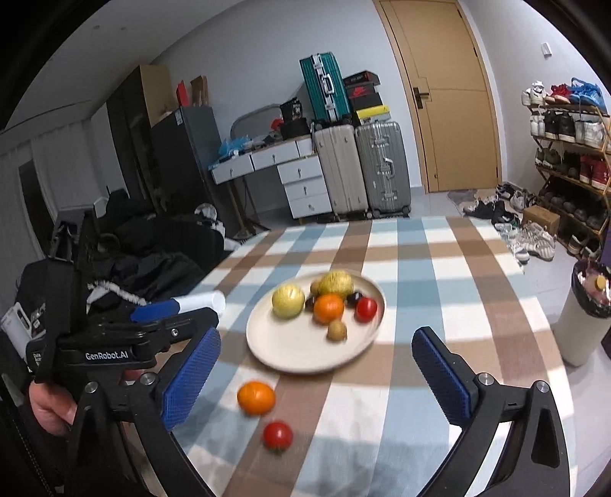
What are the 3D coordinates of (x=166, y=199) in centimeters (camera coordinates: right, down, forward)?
(-162.2, -70.3, 207.6)

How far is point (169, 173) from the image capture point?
1.877 meters

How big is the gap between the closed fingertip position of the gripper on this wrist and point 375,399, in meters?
0.144

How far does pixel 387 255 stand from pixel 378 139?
139.9 cm

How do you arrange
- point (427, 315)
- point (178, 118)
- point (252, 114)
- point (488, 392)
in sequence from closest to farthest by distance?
point (488, 392), point (427, 315), point (178, 118), point (252, 114)

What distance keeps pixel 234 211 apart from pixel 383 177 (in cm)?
149.8

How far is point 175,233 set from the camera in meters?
0.772

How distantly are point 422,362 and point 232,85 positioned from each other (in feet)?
8.816

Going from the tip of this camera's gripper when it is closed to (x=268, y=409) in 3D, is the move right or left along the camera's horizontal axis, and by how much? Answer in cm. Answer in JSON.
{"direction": "left", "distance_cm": 5.3}

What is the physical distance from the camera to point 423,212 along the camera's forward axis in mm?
1730

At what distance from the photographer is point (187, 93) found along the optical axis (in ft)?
5.917

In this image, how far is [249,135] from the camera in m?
2.027

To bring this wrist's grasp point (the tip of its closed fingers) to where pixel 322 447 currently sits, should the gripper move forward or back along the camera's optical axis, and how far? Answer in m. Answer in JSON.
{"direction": "forward", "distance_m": 0.046}

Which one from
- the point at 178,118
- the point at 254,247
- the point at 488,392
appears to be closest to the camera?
the point at 488,392

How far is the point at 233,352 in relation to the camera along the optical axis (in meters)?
0.318

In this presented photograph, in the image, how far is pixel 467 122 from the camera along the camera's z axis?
1.594 metres

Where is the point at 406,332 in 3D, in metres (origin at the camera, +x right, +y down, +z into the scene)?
(0.115, 0.087, 0.277)

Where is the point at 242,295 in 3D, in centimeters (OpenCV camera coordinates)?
(-14.9, 6.1, 45.3)

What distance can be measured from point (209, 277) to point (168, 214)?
7.154 feet

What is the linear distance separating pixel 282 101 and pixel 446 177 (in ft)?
5.770

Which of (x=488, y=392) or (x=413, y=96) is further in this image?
(x=413, y=96)

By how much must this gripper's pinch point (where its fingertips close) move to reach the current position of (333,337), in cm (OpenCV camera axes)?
(1.9, 5.3, 15.3)

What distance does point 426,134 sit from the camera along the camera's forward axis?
1.779 meters

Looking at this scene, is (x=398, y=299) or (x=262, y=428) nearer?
(x=262, y=428)

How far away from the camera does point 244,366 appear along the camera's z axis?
0.954 feet

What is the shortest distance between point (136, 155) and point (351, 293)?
9.515 ft

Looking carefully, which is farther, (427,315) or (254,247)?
(254,247)
